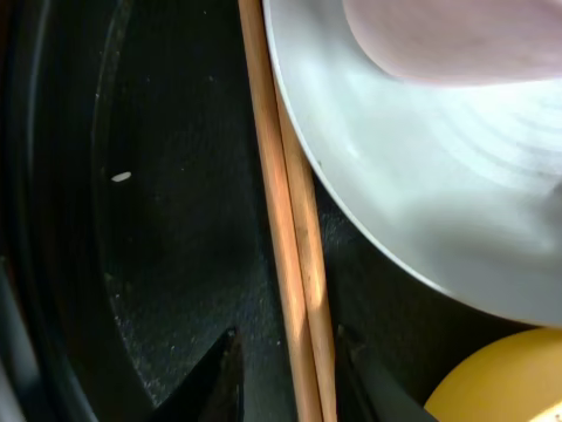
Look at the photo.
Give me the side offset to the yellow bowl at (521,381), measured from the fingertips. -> Right: 0.061 m
